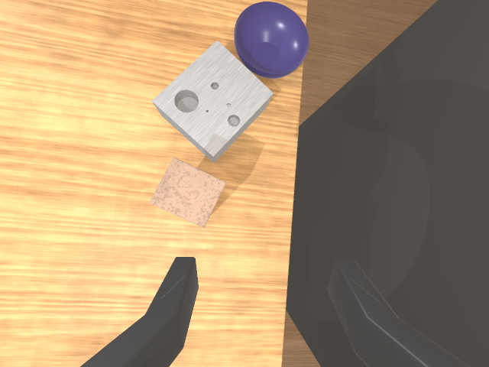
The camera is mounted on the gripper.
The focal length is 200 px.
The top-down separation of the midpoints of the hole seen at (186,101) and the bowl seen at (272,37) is 8.5 inches.
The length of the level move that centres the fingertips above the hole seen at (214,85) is 9.6 inches.
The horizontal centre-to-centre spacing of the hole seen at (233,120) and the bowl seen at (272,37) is 7.6 inches.
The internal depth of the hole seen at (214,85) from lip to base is 0.4 inches.
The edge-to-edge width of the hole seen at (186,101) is 1.6 inches.
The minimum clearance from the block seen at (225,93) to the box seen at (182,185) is 1.6 inches.
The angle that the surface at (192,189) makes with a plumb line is 90 deg.
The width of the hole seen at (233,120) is 0.9 inches.
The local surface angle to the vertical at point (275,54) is 90 deg.
